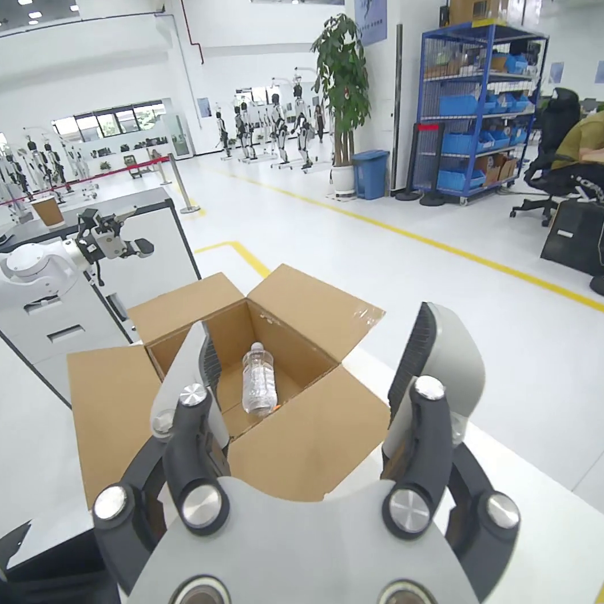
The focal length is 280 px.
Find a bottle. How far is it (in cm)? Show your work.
Location: (257, 382)
Endpoints: (242, 379), (274, 379)
Size in pixels = 274 - 242 = 32 px
Real size ≈ 6.4 cm
Distance from the camera = focal length × real size / size in pixels = 280 × 6.4 / 32 = 56.0 cm
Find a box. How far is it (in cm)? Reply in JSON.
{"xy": [291, 440], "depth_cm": 34.4}
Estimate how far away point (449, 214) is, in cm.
304.0
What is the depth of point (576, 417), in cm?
112.4
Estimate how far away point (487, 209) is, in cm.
311.3
